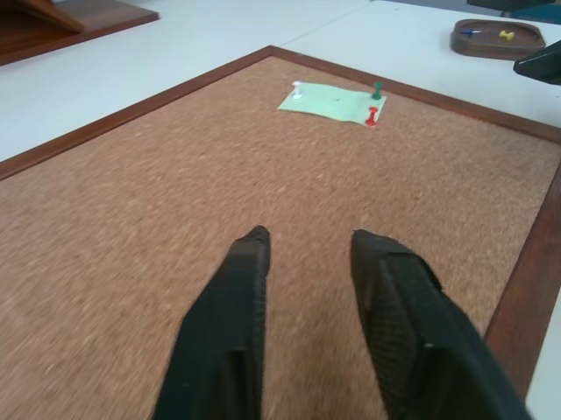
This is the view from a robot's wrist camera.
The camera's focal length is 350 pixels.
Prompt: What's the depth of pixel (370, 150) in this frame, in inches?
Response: It's roughly 8.8 in from the lens.

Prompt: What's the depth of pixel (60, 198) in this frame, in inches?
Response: It's roughly 7.7 in from the lens.

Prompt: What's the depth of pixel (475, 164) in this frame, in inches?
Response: It's roughly 8.3 in from the lens.

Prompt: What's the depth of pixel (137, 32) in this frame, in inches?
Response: It's roughly 17.5 in from the lens.

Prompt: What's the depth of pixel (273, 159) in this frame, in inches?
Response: It's roughly 8.6 in from the lens.

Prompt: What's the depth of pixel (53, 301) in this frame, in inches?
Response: It's roughly 5.8 in from the lens.

